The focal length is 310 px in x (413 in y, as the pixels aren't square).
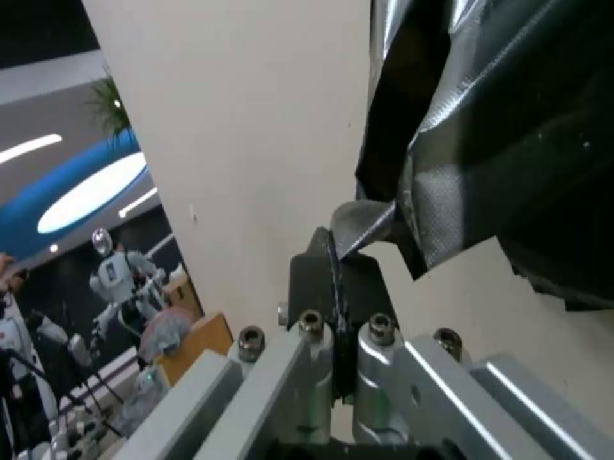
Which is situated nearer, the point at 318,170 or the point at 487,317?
the point at 487,317

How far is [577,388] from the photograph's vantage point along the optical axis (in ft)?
1.211

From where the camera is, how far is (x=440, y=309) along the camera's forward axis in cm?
47.8

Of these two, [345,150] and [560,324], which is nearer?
[560,324]

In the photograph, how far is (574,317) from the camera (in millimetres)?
349

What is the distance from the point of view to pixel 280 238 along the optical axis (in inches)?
30.97

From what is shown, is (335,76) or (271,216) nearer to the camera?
(335,76)

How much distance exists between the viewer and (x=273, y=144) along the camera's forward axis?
0.673m

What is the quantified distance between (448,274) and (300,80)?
13.43 inches

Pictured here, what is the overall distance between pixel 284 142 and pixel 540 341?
1.600 feet

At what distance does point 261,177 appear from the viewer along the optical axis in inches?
29.77

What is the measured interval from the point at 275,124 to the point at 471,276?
42.1cm

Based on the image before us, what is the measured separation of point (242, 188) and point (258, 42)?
1.096 ft

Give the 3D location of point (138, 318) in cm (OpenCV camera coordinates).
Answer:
(-144.9, 56.1, 262.9)

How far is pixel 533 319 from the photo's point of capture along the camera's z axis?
380 millimetres

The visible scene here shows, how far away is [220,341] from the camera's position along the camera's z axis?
141.5 centimetres

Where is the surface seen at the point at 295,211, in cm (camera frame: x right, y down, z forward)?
(-2.8, -3.3, 69.0)
